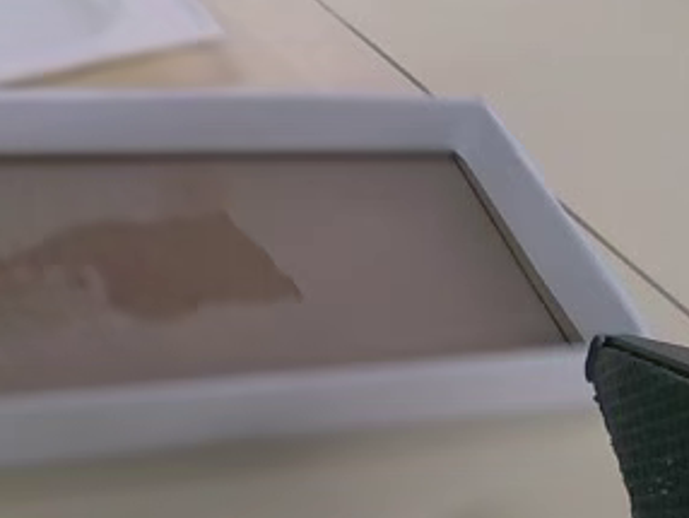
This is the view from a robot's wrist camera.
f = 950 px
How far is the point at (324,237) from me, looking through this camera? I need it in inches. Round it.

10

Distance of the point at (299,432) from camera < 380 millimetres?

Yes

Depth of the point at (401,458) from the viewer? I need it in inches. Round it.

9

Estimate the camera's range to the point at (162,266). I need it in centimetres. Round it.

23

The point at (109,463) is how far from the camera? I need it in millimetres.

193

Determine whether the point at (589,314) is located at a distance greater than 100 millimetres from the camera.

Yes

